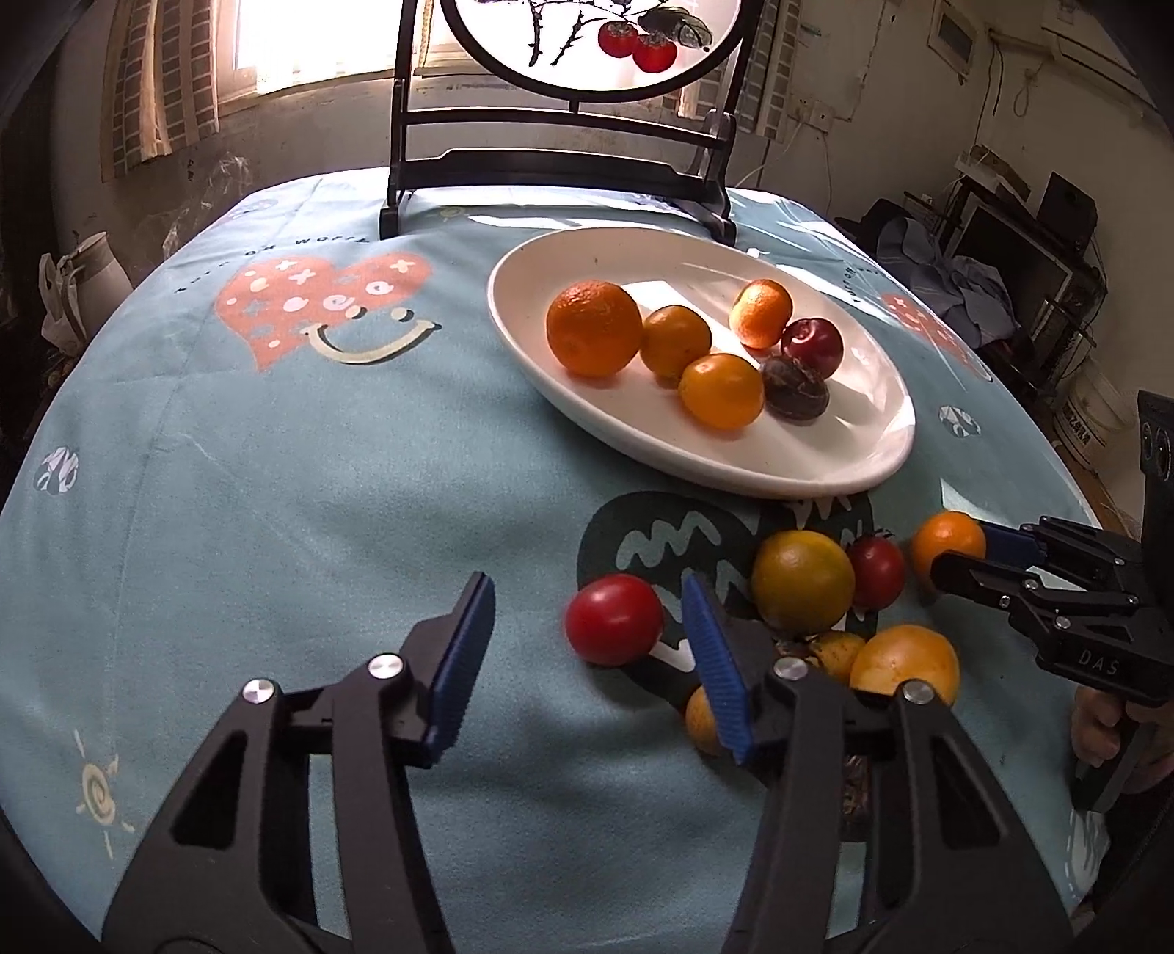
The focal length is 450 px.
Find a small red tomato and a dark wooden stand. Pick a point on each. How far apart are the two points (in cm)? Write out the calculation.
Small red tomato: at (615, 619), depth ≈ 12.7 cm
Dark wooden stand: at (557, 168), depth ≈ 39.0 cm
Gap across the image ≈ 35.2 cm
Depth gap = 39.0 − 12.7 = 26.3 cm
Distance = √(gap across the image² + depth gap²) = √(35.2² + 26.3²) = 43.9 cm
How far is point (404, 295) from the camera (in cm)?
25.3
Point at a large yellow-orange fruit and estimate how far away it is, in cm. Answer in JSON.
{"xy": [907, 661], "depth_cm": 9.9}
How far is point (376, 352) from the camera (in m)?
0.213
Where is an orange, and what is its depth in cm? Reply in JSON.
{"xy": [947, 539], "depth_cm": 15.1}
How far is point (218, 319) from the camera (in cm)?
20.3
